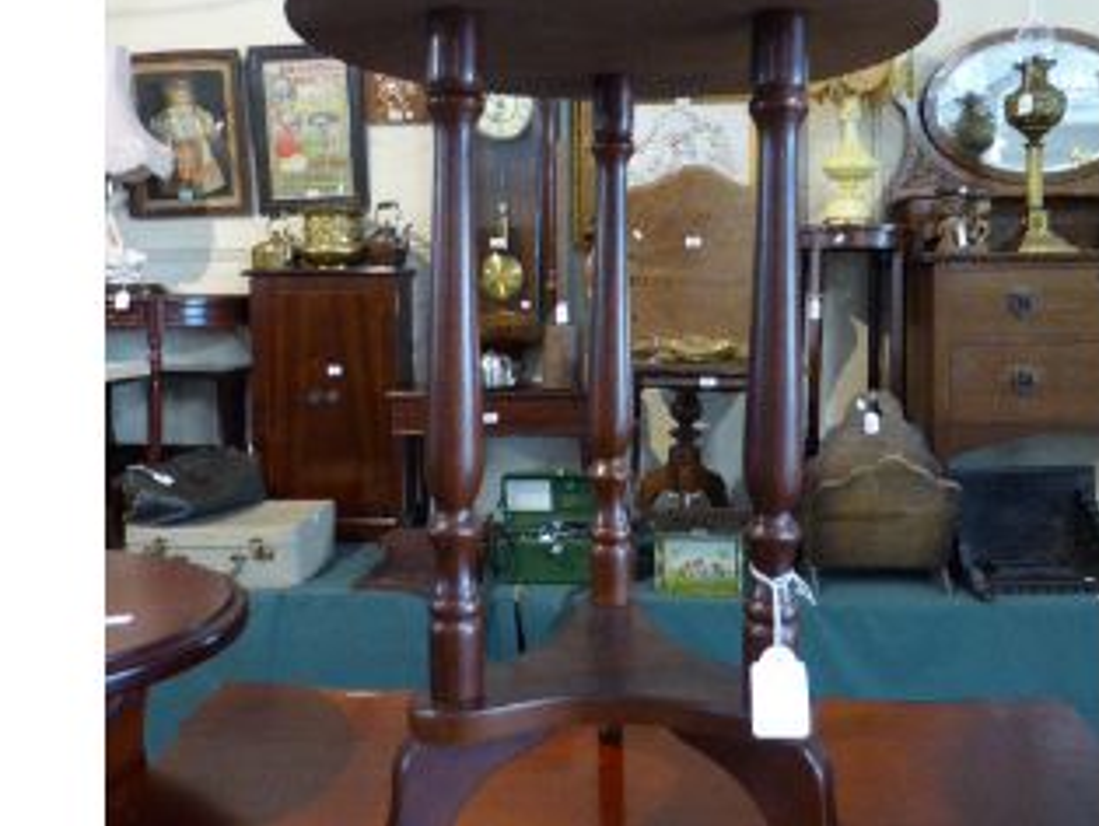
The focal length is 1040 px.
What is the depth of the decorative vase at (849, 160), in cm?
250.4
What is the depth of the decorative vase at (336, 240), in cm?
251.8
